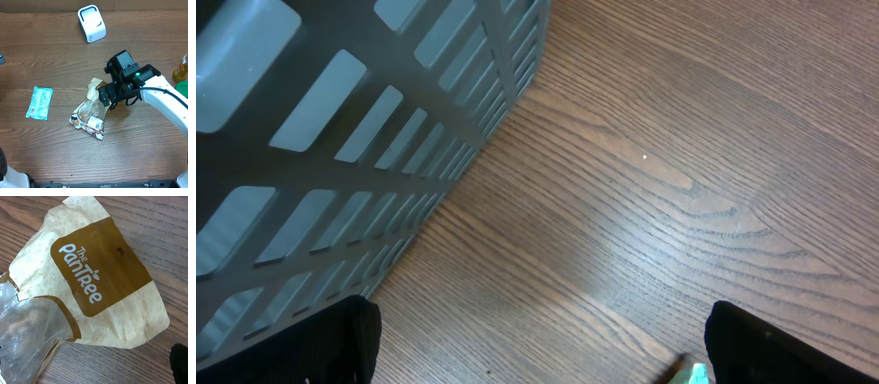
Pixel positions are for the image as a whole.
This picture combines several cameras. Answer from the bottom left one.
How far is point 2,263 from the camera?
0.19m

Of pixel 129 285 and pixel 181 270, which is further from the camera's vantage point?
pixel 181 270

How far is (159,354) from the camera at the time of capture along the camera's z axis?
175 millimetres

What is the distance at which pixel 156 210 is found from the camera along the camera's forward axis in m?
0.16

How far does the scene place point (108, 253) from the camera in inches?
5.52

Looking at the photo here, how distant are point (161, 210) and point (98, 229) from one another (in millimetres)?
63

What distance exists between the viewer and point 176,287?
164 mm

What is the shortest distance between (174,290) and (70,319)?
10.4 cm

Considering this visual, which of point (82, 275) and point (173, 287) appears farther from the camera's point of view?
point (173, 287)

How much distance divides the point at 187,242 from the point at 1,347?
0.637 feet

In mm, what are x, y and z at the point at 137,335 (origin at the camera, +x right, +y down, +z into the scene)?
(35, 37, 137)

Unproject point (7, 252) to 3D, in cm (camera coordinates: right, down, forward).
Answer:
(-9.6, -4.2, 18.5)

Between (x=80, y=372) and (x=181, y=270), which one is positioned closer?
(x=181, y=270)

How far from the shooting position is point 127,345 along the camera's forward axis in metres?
0.14

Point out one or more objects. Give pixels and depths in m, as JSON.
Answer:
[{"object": "bag", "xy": [96, 279], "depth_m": 0.130}]

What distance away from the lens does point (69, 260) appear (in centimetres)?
13.3

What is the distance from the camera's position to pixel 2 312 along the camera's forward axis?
154 millimetres

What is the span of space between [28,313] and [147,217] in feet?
0.46
